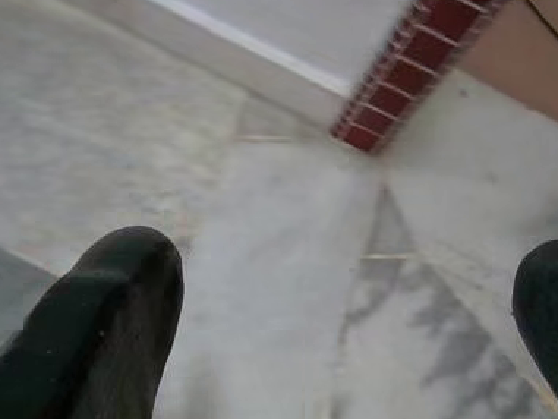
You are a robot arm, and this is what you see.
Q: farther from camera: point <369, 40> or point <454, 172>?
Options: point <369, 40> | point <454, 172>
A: point <454, 172>
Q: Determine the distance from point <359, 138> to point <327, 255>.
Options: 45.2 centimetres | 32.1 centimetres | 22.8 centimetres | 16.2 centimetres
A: 16.2 centimetres
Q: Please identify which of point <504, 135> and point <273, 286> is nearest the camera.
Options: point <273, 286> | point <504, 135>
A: point <273, 286>
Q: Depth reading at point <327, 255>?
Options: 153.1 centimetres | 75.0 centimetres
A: 75.0 centimetres
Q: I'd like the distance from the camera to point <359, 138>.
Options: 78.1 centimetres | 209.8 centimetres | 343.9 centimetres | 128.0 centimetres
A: 78.1 centimetres
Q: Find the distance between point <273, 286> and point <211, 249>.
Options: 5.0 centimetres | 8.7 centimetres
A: 8.7 centimetres
